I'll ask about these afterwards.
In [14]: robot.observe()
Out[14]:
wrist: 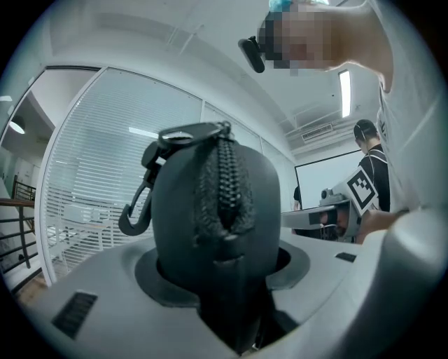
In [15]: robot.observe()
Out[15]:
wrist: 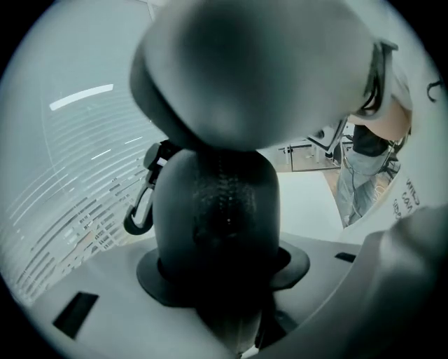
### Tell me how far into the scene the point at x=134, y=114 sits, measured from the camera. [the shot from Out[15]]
1.1 feet

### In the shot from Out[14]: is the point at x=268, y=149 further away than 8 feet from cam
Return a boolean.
false

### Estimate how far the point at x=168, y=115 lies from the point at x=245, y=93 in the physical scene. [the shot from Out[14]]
6.2 feet

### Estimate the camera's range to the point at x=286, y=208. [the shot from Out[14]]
6.6 feet

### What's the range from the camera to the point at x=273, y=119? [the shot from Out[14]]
8.6 feet

